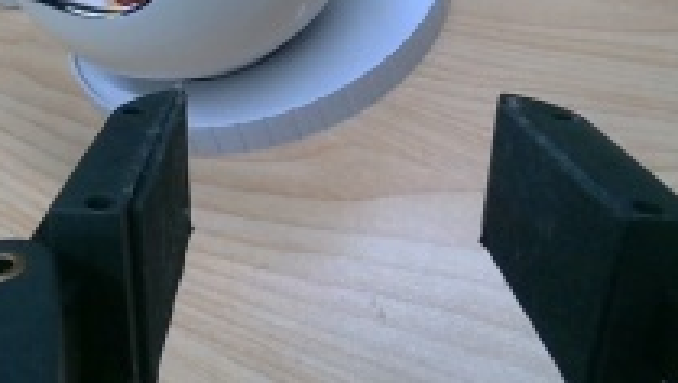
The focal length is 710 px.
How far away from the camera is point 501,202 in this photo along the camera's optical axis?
0.104 metres

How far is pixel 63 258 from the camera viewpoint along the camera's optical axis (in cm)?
7.3

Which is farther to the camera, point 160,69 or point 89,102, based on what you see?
point 89,102

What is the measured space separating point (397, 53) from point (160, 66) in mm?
86

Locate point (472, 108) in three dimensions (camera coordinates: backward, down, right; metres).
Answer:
(-0.250, -0.029, 0.046)

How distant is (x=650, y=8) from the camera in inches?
10.38

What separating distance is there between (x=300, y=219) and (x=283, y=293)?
0.027 meters

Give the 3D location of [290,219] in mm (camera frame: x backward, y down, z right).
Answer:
(-236, 9, -17)

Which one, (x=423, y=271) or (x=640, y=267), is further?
(x=423, y=271)

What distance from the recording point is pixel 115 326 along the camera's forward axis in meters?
0.077

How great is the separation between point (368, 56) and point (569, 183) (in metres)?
0.178

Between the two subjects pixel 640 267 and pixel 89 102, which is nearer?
pixel 640 267

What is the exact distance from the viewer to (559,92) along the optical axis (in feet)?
0.812

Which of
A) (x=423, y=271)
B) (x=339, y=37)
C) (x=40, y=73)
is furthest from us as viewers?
(x=40, y=73)

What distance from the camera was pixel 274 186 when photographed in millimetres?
245

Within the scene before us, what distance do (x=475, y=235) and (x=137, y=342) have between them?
0.506 ft

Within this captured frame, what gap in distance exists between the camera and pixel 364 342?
206mm

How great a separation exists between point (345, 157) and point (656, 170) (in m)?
0.098

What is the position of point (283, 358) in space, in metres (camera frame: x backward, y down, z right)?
(-0.207, 0.048, -0.016)

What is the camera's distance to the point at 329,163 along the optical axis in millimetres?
247

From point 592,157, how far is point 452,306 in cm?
12.5

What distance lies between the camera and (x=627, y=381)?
0.084 metres

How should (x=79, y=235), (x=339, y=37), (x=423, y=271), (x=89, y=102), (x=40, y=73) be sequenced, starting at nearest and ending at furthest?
1. (x=79, y=235)
2. (x=423, y=271)
3. (x=339, y=37)
4. (x=89, y=102)
5. (x=40, y=73)
